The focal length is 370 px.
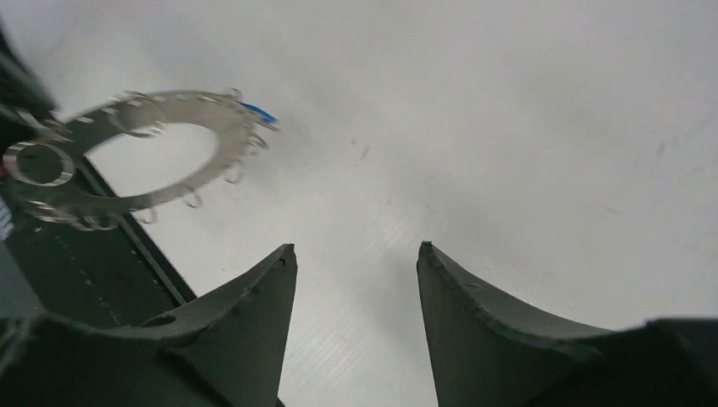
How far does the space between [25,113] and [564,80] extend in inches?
15.44

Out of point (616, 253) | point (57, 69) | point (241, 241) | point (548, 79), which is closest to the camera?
point (616, 253)

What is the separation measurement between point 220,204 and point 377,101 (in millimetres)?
201

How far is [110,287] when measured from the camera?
41.3cm

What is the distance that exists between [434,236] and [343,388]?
17.0 centimetres

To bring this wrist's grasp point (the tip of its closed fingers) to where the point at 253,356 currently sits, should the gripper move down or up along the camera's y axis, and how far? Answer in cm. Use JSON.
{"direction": "down", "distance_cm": 1.8}

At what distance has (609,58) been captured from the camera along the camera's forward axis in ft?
1.103

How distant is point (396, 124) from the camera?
14.52 inches

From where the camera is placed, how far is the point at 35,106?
0.510ft

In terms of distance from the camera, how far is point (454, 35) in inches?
14.49

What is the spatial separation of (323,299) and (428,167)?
0.167 meters

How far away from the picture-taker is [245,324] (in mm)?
82

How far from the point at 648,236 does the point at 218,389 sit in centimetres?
37.0

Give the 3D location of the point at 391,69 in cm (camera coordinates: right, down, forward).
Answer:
(3.3, -14.2, 37.7)

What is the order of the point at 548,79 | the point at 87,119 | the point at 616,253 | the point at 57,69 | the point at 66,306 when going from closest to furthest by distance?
the point at 87,119
the point at 616,253
the point at 548,79
the point at 66,306
the point at 57,69

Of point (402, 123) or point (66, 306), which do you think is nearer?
point (402, 123)

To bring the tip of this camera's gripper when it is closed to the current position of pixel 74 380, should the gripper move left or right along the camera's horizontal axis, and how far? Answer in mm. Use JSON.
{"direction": "left", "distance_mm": 29}

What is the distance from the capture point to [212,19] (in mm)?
429

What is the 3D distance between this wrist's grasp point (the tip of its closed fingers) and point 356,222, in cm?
21.5

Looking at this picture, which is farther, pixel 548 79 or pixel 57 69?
pixel 57 69

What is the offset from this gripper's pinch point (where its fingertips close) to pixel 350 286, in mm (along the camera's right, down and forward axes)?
(-7, 60, 209)

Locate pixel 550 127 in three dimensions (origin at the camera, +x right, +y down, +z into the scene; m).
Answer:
(0.179, -0.074, 0.339)

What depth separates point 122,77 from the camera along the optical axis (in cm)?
44.5

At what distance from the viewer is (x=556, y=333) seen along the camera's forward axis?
0.062 meters

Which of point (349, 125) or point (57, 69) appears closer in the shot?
point (349, 125)

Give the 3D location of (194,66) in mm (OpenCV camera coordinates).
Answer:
(-194, -164, 426)
